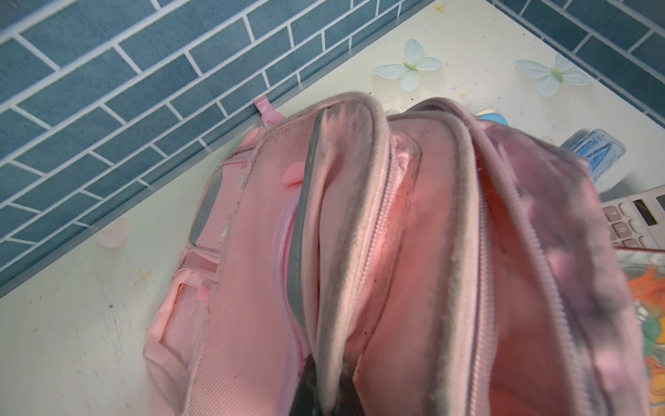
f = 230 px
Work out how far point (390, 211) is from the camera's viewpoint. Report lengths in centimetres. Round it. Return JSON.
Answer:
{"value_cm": 9}
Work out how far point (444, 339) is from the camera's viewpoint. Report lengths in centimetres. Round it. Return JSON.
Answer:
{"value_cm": 7}
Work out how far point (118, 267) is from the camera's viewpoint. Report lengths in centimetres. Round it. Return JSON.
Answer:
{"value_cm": 38}
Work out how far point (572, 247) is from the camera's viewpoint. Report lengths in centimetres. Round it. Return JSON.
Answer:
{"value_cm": 7}
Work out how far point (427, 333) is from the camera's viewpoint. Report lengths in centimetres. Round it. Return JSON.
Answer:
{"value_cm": 7}
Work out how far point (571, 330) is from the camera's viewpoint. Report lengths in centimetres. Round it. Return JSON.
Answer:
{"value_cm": 6}
